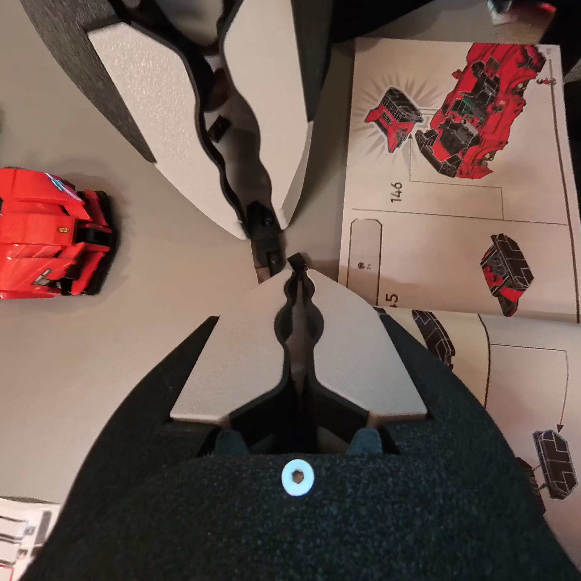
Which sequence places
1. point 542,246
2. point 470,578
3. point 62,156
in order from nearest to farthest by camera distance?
point 470,578 < point 542,246 < point 62,156

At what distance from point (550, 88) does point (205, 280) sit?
237mm

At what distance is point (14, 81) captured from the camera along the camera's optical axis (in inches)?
7.48

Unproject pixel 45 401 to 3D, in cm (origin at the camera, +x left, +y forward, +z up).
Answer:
(13.3, 15.0, -6.0)

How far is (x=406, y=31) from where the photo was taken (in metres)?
0.173

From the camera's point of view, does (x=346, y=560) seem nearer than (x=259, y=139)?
Yes

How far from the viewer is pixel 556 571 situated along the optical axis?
0.040m

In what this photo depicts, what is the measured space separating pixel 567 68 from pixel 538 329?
1.308ft

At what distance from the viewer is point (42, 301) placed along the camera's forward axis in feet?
0.527

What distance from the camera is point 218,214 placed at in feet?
0.440

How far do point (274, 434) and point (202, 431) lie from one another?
86mm

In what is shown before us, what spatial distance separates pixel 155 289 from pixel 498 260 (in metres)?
0.190

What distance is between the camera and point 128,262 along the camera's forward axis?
0.528 ft

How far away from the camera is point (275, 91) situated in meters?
0.104

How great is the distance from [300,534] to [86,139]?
0.234 meters

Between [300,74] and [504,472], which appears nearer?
[504,472]

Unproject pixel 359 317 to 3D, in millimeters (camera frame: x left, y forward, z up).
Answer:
(-24, 94, -10)

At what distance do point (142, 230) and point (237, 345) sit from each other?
12.0 cm

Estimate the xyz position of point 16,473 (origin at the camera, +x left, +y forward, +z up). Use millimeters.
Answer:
(143, 144, -96)

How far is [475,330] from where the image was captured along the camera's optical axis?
11.8 cm

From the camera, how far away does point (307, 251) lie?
15.3cm

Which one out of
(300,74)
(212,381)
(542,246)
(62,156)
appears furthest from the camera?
(62,156)
